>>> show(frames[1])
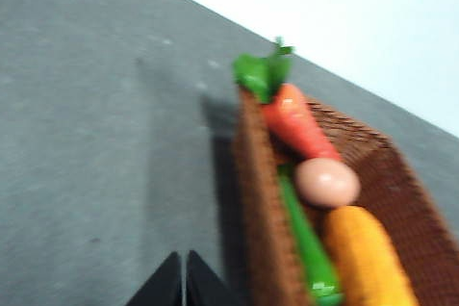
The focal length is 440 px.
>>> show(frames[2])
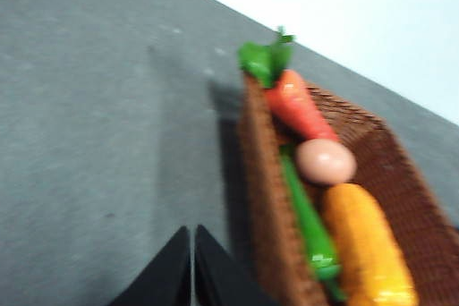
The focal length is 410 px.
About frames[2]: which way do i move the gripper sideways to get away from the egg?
left

